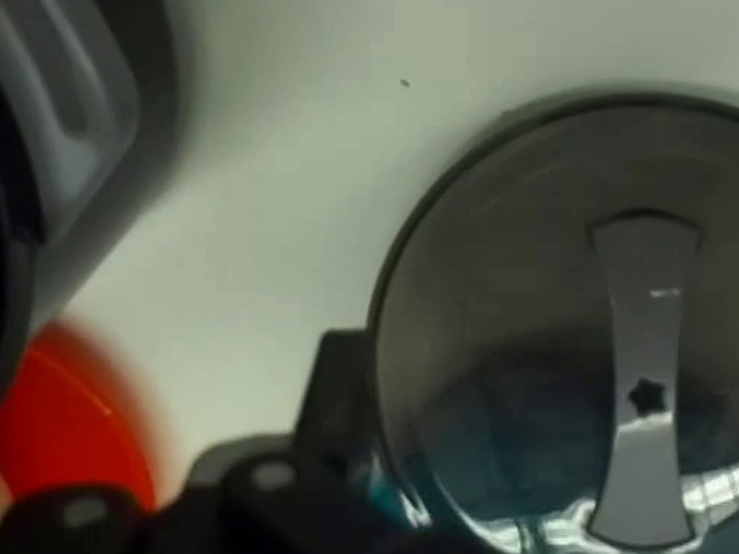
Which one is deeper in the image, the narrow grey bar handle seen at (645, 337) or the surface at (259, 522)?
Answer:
The narrow grey bar handle seen at (645, 337).
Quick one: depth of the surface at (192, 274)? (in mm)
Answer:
About 252 millimeters.
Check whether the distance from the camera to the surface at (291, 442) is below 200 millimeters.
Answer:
Yep.
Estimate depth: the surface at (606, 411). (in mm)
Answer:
About 230 millimeters.
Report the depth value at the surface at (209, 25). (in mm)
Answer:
About 225 millimeters.
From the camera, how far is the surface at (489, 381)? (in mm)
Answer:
About 239 millimeters.
